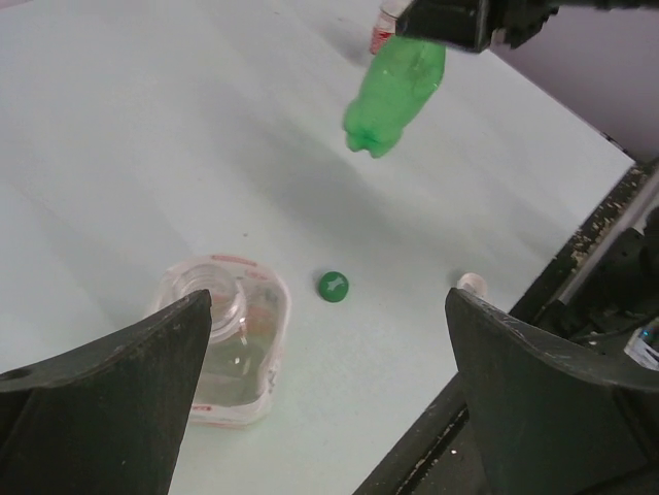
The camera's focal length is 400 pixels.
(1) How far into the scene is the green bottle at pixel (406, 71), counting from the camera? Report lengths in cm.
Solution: Maybe 34 cm.
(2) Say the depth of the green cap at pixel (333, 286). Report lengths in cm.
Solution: The camera is 40 cm from the green cap at pixel (333, 286).
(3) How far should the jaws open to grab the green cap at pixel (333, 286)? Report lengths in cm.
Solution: About 3 cm across.
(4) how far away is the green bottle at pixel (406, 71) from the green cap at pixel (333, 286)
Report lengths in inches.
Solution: Straight line: 8 in.
